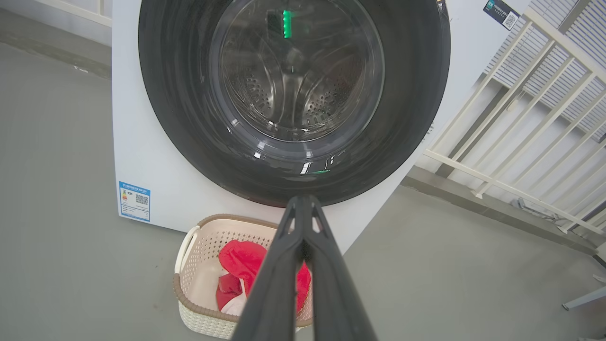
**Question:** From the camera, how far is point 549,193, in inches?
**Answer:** Somewhere near 72.2 inches.

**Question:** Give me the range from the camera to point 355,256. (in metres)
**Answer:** Roughly 0.829 metres.

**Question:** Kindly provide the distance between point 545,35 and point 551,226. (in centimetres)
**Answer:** I'd say 167.5 centimetres.

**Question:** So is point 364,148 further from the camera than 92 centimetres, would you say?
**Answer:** No.

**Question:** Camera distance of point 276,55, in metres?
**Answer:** It's about 0.414 metres away.

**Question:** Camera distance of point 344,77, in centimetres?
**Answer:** About 42.5 centimetres from the camera.

